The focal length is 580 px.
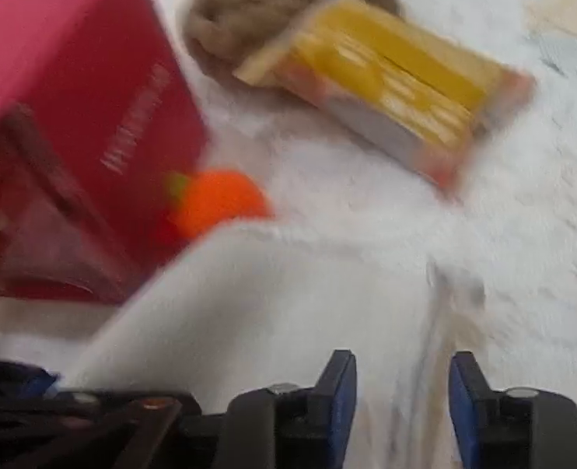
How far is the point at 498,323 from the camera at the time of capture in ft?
0.675

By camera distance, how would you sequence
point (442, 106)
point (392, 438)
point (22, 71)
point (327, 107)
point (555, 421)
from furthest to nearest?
point (327, 107), point (442, 106), point (22, 71), point (392, 438), point (555, 421)

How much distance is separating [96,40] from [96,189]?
0.060m

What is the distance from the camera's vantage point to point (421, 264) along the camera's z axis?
9.14 inches

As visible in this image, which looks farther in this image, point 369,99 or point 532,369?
point 369,99

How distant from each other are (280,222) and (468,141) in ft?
0.308

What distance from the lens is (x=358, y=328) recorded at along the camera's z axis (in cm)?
20.2

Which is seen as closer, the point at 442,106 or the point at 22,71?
the point at 22,71

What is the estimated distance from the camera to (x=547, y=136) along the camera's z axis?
0.253 m

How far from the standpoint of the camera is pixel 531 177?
24.1cm

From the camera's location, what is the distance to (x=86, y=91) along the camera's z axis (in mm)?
218

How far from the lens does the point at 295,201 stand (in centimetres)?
27.4

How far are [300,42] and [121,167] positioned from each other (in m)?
0.103

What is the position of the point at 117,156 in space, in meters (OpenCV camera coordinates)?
(-0.074, -0.032, 0.240)

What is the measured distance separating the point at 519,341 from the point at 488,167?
0.088 metres

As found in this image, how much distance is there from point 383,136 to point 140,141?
112 millimetres

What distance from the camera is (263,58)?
0.286 metres

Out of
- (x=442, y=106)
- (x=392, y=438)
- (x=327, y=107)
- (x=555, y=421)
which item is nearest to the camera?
(x=555, y=421)

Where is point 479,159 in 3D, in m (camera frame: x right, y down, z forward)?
(0.087, -0.035, 0.256)

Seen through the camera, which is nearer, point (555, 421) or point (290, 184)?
point (555, 421)

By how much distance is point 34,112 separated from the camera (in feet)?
0.621

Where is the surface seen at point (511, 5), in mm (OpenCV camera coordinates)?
(135, -146, 326)

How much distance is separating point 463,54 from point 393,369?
0.159 m
